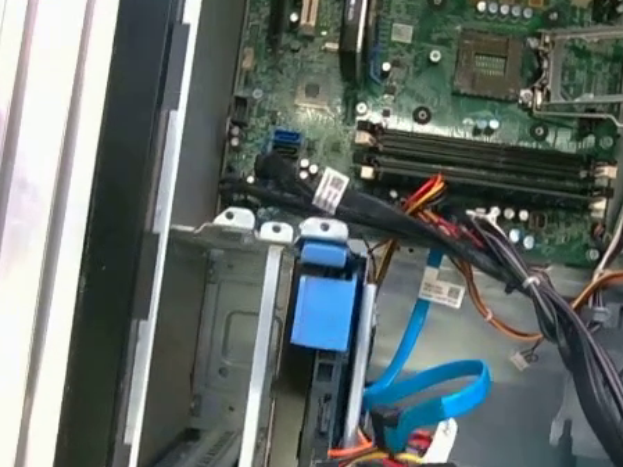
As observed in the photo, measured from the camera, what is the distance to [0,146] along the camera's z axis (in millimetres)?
389

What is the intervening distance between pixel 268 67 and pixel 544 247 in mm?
210

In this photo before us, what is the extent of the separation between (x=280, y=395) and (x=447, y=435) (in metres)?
0.069

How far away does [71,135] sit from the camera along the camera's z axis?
1.269ft

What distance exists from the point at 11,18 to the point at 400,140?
0.910ft

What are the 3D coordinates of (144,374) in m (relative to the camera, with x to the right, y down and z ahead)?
(-0.060, 0.051, 0.198)

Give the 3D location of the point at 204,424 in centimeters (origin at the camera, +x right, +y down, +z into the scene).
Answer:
(-7.0, 12.5, 35.6)

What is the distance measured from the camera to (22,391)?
1.227 ft

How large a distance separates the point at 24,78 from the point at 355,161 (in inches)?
9.29

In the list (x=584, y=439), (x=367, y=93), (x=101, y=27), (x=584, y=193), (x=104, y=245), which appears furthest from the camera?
(x=101, y=27)

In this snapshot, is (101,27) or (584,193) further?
(101,27)

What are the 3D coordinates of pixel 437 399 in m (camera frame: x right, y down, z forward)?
(0.051, 0.067, 0.214)

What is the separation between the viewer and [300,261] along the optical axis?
0.212 metres

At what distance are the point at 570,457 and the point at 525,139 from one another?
0.211 m

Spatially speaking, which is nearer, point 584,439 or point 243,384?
point 584,439

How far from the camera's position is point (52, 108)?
38.9cm

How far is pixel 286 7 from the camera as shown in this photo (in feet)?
1.182

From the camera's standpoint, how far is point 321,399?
0.683 ft

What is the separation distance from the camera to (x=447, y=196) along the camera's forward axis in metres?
0.338

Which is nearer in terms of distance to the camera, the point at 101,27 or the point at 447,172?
the point at 447,172

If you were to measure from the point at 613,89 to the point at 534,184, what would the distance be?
80 mm

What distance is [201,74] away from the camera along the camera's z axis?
28.2cm

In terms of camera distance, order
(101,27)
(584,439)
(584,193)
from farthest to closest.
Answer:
(101,27) → (584,193) → (584,439)
